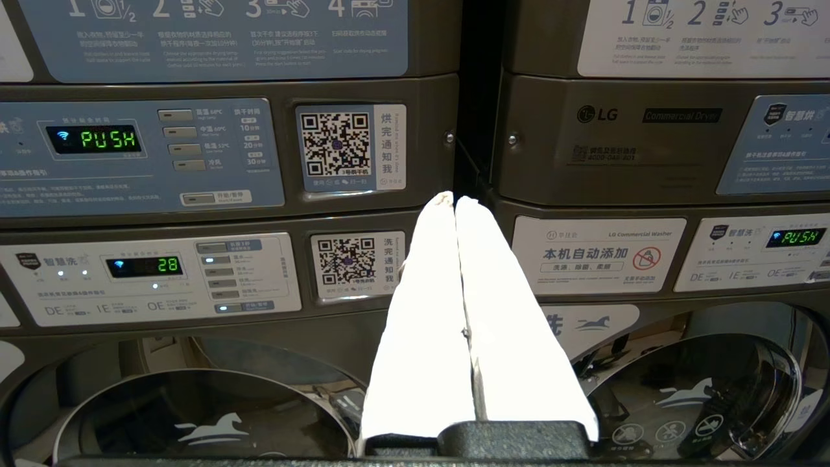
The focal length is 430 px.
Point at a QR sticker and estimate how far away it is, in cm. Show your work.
Location: (335, 131)
Edge pixels: (303, 145), (370, 143)
Apparent size = sqrt((370 - 303)**2 + (145 - 143)**2) = 67 px
Physical size ~ 6.2 cm
Distance from the camera = focal length * physical size / apparent size = 430 * 6.2 / 67 = 39.8 cm
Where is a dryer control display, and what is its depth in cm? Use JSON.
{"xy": [229, 274], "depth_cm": 45.4}
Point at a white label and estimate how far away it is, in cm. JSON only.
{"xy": [592, 257], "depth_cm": 49.2}
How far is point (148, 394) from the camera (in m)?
0.564
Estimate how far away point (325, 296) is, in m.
0.491
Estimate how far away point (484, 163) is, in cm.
48.0
